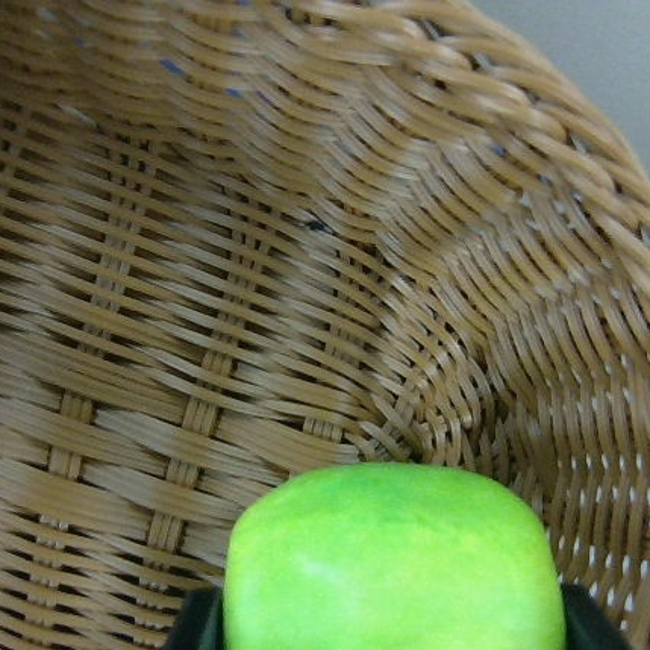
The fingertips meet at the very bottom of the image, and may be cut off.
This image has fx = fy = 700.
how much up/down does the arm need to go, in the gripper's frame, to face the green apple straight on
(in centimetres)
up: 2cm

